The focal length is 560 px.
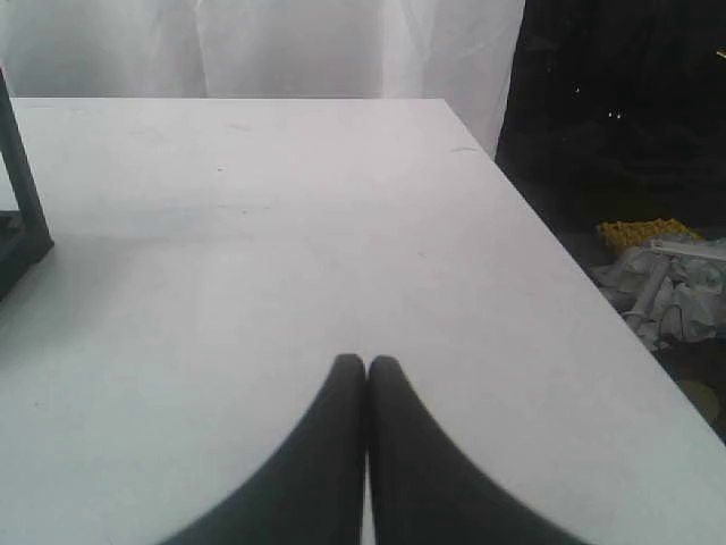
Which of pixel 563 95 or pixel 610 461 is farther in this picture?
pixel 563 95

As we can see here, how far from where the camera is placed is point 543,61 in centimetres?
142.1

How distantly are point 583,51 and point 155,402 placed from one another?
1442 millimetres

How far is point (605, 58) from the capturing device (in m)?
1.407

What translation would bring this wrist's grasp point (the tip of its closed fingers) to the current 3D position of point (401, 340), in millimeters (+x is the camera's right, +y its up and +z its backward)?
(19, -13, -146)

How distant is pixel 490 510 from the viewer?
64 mm

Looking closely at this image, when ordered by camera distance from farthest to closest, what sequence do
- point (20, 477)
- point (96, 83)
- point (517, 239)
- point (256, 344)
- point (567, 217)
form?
point (567, 217) → point (96, 83) → point (517, 239) → point (256, 344) → point (20, 477)

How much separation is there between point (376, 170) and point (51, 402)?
0.899 ft

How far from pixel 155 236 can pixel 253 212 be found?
63mm

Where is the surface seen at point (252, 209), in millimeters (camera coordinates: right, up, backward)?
(-72, 25, -370)

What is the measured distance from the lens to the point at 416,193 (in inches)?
15.87

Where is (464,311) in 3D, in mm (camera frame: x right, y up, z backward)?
(53, -33, -287)

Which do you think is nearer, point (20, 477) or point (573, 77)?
point (20, 477)

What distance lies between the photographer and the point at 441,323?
0.279 m

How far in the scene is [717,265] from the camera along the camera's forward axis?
848 mm

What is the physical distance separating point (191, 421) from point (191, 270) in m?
0.107

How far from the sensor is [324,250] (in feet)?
1.089

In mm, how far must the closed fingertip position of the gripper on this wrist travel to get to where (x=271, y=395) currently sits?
124

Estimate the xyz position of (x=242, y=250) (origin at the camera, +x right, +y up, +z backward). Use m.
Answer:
(-0.070, -0.002, -0.328)

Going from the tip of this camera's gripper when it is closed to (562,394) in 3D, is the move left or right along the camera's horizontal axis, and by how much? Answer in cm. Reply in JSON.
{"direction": "right", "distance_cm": 8.7}

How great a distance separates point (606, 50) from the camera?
4.588ft

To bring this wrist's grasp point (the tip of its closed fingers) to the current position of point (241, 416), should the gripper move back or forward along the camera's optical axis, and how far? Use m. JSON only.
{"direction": "forward", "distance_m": 0.104}

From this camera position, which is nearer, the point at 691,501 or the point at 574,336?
the point at 691,501

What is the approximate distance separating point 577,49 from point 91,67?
1187 mm

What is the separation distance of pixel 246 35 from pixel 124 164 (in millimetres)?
259

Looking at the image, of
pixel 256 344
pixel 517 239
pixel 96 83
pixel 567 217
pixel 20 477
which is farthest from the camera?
pixel 567 217

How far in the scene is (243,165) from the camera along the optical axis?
1.411 feet
